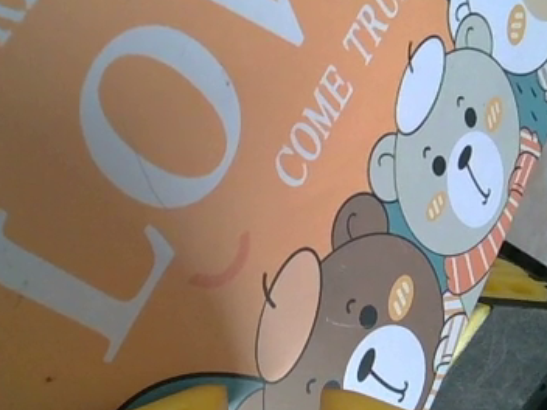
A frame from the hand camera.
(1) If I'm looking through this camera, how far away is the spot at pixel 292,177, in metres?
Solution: 0.097 m
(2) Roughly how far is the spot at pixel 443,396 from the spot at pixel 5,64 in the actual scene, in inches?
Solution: 5.7 in
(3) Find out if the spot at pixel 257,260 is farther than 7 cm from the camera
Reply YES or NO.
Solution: YES
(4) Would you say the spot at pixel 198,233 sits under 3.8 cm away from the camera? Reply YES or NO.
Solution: NO
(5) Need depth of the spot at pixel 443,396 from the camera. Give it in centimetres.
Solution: 16.9 cm
